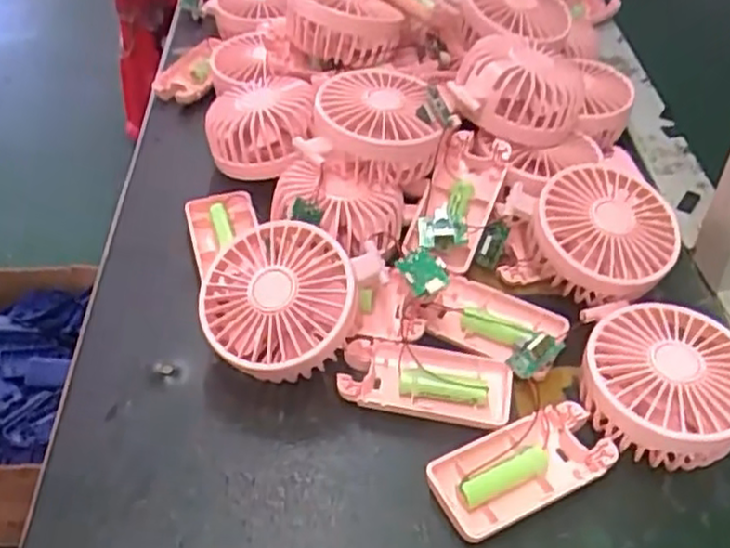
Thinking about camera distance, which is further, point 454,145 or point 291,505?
point 454,145

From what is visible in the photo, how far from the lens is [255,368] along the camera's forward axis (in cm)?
38.9

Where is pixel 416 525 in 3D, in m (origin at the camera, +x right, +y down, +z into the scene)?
(0.026, 0.126, 0.365)

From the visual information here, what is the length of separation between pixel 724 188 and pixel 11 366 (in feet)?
3.060

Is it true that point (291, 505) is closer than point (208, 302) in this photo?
Yes

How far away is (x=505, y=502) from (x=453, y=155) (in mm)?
233

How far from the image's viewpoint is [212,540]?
0.355m

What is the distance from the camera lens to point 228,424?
40.4 cm

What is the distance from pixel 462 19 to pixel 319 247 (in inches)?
11.28

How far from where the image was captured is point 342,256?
404mm

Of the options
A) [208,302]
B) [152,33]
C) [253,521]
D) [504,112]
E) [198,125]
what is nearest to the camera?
[253,521]

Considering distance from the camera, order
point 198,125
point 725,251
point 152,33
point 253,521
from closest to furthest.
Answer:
point 253,521 < point 725,251 < point 198,125 < point 152,33

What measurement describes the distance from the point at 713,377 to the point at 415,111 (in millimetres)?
236

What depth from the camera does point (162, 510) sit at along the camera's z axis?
0.362 metres

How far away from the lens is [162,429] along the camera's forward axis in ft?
1.308

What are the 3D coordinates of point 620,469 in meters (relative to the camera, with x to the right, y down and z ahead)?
(0.135, 0.103, 0.385)

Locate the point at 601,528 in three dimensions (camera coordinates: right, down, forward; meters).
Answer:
(0.118, 0.126, 0.363)

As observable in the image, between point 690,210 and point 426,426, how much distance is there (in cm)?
28.1

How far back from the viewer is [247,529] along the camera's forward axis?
358 millimetres

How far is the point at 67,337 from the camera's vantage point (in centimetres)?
106.7

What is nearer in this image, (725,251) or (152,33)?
(725,251)

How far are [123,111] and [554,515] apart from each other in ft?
5.608

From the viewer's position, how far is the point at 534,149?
51.1 cm
